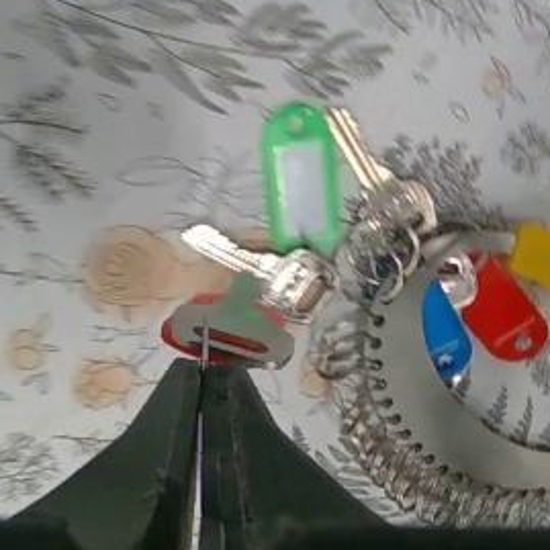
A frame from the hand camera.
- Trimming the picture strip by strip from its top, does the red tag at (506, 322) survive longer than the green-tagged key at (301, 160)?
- yes
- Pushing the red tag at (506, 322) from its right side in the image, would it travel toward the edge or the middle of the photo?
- the middle
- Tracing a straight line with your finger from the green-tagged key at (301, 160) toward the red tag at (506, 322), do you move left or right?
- right
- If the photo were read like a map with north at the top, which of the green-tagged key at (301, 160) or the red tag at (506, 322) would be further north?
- the green-tagged key
